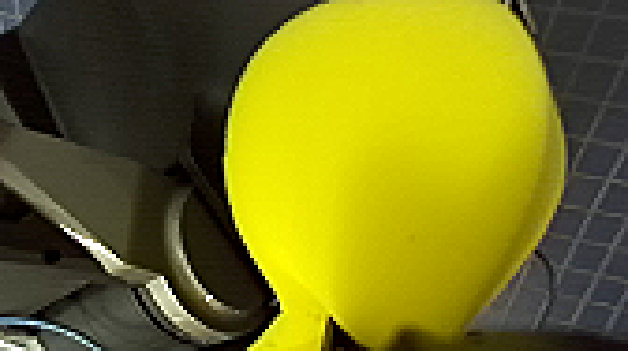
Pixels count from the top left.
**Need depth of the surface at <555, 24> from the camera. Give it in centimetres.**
Roughly 41.6 cm.

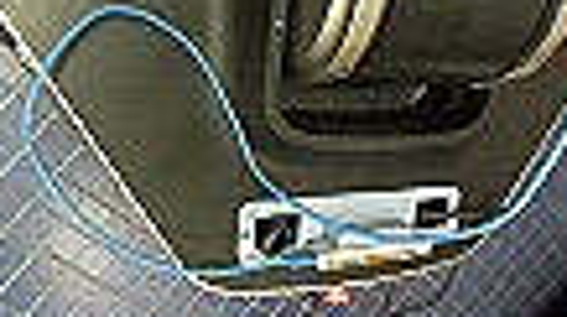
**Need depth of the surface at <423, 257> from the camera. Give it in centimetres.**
Roughly 42.7 cm.

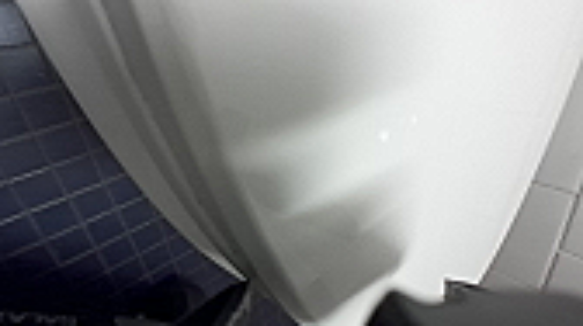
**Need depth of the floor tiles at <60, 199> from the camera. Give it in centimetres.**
Roughly 47.3 cm.

